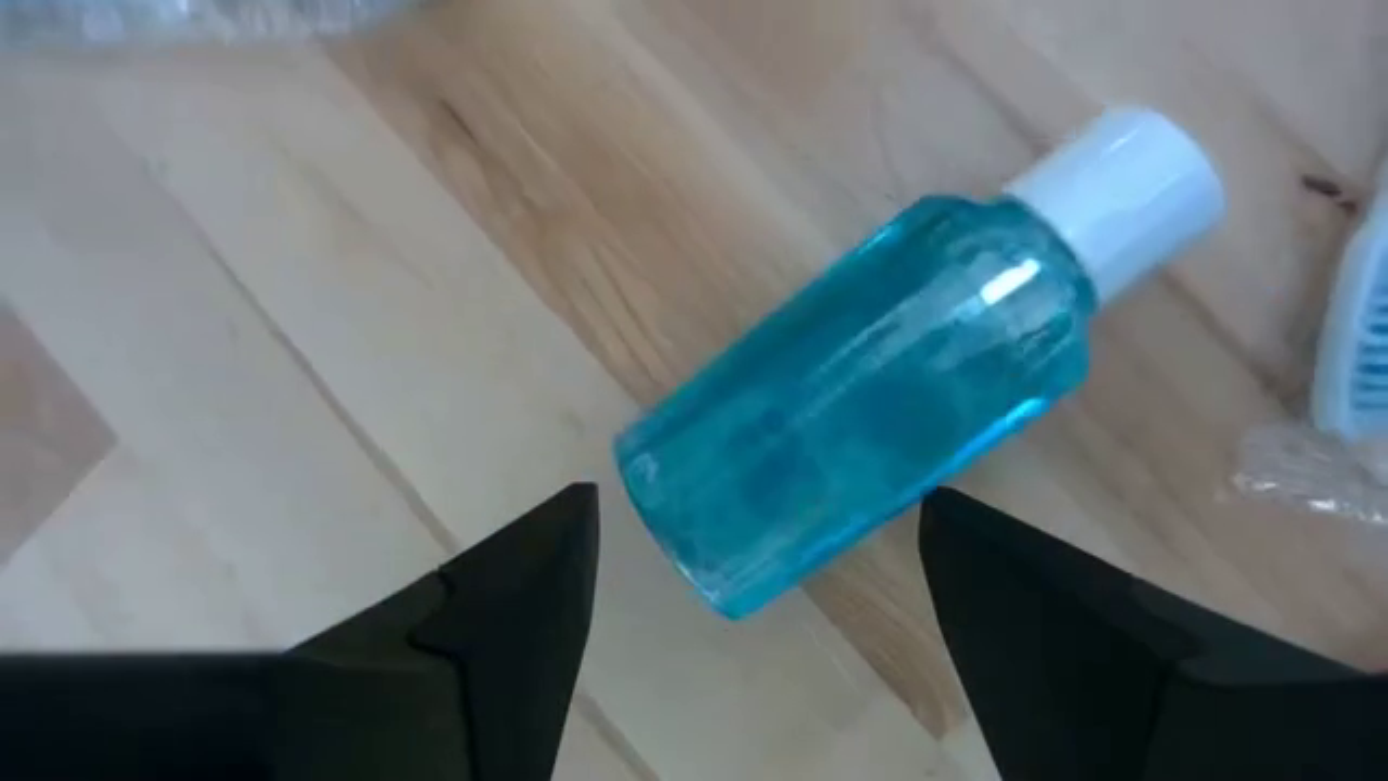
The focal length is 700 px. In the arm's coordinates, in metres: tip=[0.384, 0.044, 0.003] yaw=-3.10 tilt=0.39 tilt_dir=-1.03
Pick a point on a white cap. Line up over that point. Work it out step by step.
White cap: at (1122, 198)
Going straight down, the gripper lands at: (765, 514)
Gap right in the image ≈ 0.052 m
Gap up in the image ≈ 0.047 m
Image right, in the arm's axes = (cos(yaw), sin(yaw)) = (cos(-3.10), sin(-3.10)) = (-0.999, -0.042)
Image up, in the arm's axes = (-sin(yaw), cos(yaw)) = (0.042, -0.999)
Move = gap right * image right + gap up * image up = 0.052 * (-0.999, -0.042) + 0.047 * (0.042, -0.999) = (-0.050, -0.049) m
Goal = tip + move = (0.384, 0.044) + (-0.050, -0.049) = (0.334, -0.005) m
Distance to move = sqrt((-0.050)^2 + (-0.049)^2) = 0.070 m
Lined up to begin with (within 0.02 m)? 0.070 >= 0.02, so no
